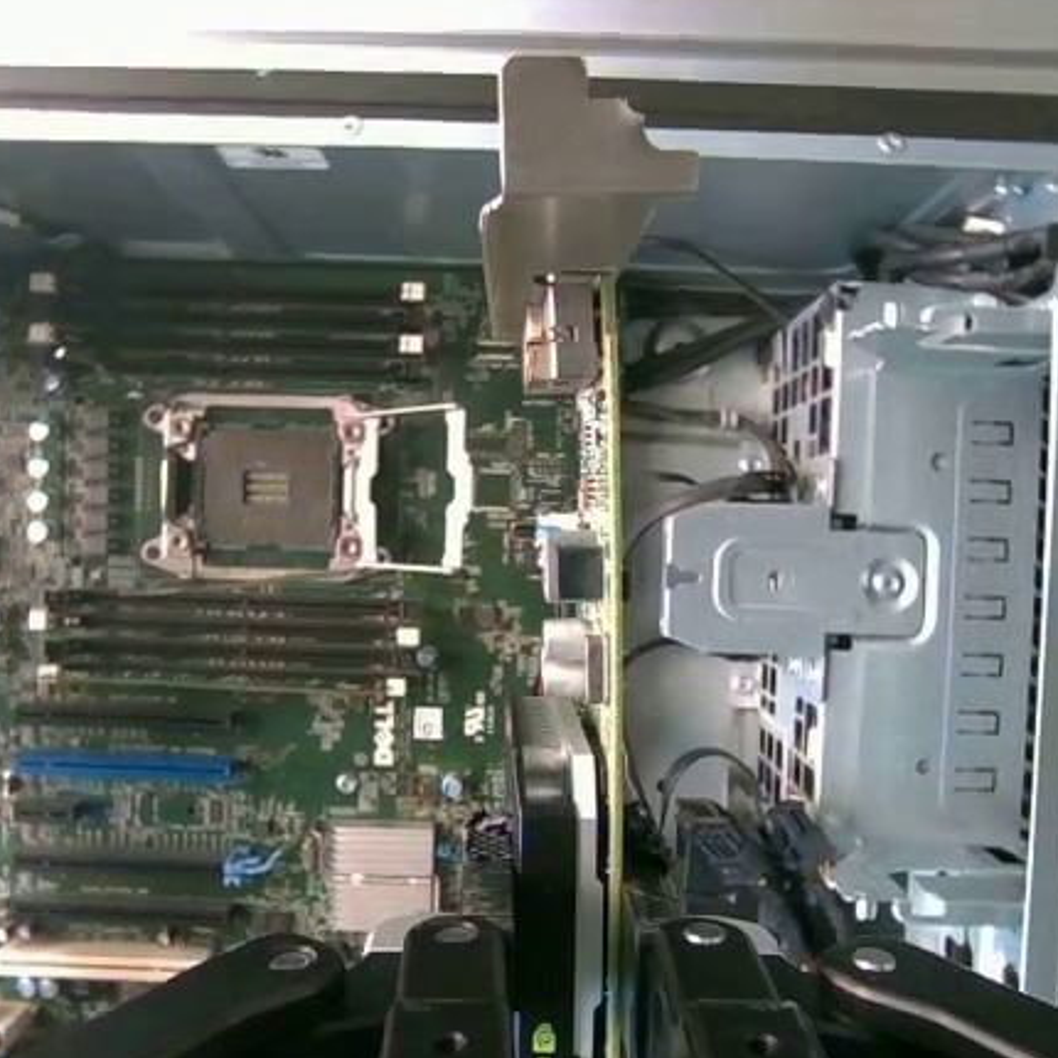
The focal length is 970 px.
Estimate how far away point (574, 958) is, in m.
0.130
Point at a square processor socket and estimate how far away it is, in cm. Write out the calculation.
Position in the image: (266, 483)
Endpoints: (198, 485), (338, 489)
Apparent size = √((338 − 198)² + (489 − 485)²) = 140 px
True size ≈ 5.7 cm
Distance = focal length × true size ÷ apparent size = 970 × 5.7 ÷ 140 = 39.5 cm
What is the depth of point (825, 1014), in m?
0.098
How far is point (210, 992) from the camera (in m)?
0.092
